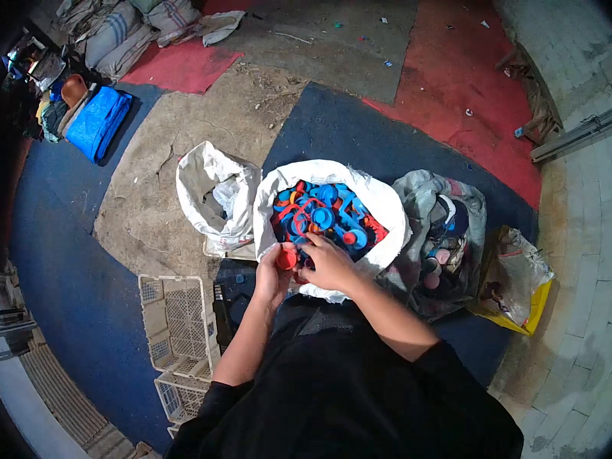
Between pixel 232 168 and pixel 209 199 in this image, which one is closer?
pixel 232 168

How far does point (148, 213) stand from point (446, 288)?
185.0 centimetres

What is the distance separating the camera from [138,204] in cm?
144.3

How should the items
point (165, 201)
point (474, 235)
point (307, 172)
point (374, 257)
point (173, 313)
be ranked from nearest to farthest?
point (374, 257) → point (307, 172) → point (474, 235) → point (173, 313) → point (165, 201)

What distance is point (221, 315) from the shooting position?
100.5 centimetres

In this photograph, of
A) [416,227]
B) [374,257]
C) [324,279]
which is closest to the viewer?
[324,279]

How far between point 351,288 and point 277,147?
4.202ft

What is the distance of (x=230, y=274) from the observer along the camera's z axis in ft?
4.758

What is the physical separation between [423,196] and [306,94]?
4.218 feet

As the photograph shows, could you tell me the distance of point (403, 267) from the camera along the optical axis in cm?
69.6

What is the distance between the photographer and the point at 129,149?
1.431m

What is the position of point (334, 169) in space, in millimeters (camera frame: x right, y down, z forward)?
(69, -150, 571)

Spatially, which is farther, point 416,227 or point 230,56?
point 230,56

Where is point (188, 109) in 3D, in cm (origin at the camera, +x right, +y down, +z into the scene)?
(-92.7, -93.1, 148.4)

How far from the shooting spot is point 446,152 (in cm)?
148.2

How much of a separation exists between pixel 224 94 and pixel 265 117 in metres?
0.417

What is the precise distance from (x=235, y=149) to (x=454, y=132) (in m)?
1.705

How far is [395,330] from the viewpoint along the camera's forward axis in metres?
0.366

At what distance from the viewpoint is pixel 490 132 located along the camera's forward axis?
1576mm

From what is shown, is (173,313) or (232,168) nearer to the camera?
(232,168)

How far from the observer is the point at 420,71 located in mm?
1653

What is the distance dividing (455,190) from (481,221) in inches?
7.00

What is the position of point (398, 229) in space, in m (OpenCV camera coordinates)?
(0.214, 0.001, 0.513)
